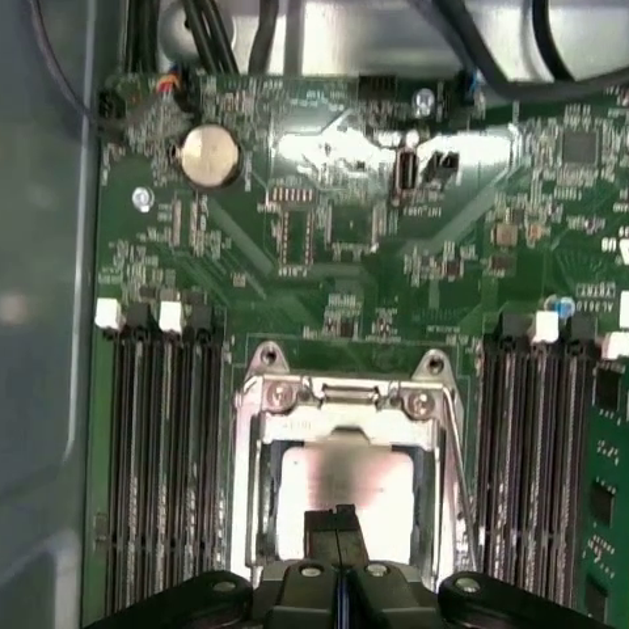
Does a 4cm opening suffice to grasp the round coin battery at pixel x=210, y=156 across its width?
yes
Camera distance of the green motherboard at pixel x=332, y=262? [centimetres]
17.6cm
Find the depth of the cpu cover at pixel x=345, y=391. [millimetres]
170mm
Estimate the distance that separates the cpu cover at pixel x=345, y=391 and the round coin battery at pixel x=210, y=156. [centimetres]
8.9cm
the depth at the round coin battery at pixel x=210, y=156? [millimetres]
172mm
